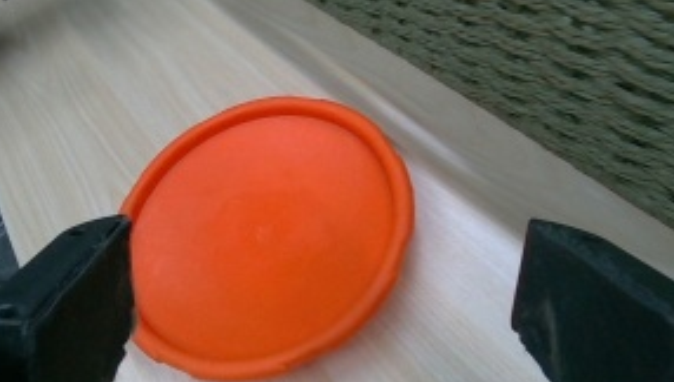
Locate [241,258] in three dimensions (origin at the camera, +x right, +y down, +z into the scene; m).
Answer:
(-0.046, 0.032, 0.240)

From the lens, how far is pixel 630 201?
0.729 feet

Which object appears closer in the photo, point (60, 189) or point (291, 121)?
point (291, 121)

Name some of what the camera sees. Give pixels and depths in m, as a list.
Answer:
- disc (274, 232): 0.245 m

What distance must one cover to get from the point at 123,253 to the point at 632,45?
169 millimetres

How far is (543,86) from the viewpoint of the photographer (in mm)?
221

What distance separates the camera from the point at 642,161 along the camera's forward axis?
0.665 ft

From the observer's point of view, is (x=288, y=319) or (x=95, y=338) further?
(x=288, y=319)

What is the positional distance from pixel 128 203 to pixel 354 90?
138mm

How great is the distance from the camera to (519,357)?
198 mm

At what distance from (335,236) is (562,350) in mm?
150

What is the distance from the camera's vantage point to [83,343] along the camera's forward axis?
71 millimetres

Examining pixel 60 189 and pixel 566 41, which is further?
pixel 60 189

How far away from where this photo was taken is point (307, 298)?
0.219 meters

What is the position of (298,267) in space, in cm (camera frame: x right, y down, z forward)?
(-1.8, 3.5, 23.1)

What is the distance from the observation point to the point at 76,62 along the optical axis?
382 mm

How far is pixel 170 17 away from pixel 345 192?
0.763 feet

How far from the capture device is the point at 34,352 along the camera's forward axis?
0.058 m
